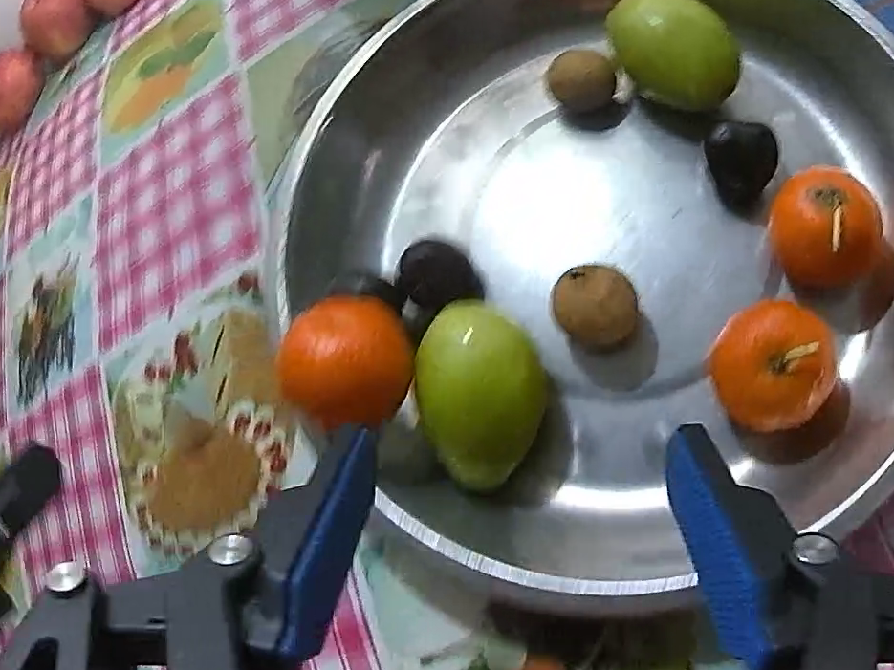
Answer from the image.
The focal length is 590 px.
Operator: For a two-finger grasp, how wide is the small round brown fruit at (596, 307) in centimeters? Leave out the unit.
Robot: 2.6
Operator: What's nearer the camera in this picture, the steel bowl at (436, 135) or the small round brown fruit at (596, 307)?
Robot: small round brown fruit
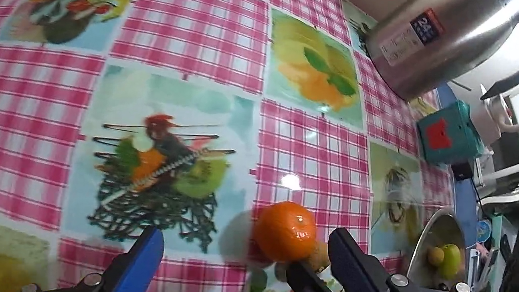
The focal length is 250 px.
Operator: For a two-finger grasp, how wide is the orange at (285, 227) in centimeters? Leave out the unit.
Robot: 3.9
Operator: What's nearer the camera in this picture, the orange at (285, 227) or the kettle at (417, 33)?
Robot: orange
